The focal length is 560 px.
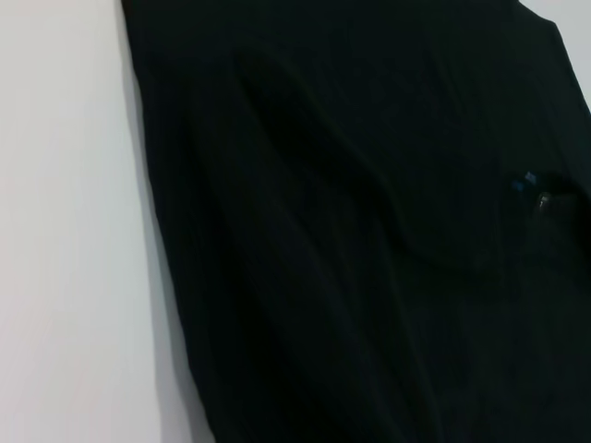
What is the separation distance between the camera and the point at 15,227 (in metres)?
0.168

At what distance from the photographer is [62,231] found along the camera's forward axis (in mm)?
177

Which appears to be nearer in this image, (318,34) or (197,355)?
(197,355)

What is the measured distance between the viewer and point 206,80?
0.237 metres

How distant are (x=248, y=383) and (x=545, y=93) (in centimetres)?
41.0

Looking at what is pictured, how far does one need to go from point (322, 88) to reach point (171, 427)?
20.0 cm

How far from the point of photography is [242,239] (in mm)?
213

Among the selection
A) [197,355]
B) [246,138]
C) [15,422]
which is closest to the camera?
[15,422]

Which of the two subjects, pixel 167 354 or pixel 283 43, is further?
pixel 283 43

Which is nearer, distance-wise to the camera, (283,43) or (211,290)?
(211,290)

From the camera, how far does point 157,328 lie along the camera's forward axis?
0.185 metres

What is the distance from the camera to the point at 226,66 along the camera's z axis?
250mm

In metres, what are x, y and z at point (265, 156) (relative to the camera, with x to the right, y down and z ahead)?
(-0.010, -0.030, 0.247)

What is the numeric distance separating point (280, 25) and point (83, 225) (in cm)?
17.2

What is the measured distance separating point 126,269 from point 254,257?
0.048m

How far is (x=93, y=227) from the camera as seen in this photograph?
0.184 metres

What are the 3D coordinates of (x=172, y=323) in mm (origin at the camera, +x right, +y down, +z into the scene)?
(-39, 33, 189)

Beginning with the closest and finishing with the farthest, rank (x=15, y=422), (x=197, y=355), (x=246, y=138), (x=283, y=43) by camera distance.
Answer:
(x=15, y=422)
(x=197, y=355)
(x=246, y=138)
(x=283, y=43)

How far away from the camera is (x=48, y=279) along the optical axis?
0.168 meters

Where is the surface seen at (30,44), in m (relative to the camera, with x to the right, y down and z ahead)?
(-0.089, -0.062, 0.195)

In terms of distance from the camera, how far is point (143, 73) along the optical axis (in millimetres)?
222

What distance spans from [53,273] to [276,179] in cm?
10.9

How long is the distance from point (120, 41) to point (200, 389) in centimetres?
13.6
